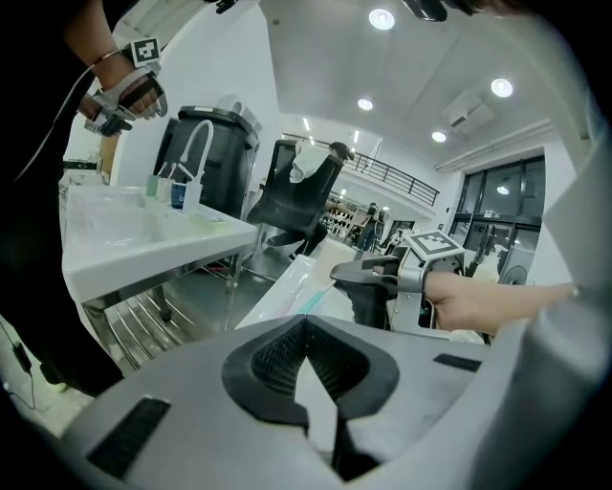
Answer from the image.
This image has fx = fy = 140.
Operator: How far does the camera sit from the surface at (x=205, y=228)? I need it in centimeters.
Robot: 35.4 centimeters
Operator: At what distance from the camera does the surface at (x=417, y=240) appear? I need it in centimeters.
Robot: 16.9 centimeters
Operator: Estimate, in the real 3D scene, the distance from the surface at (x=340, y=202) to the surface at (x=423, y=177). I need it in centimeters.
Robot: 361.1 centimeters
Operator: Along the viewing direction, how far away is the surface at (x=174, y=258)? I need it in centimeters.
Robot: 20.9 centimeters
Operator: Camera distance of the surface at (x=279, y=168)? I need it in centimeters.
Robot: 84.6 centimeters
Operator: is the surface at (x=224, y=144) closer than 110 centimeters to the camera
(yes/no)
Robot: Yes
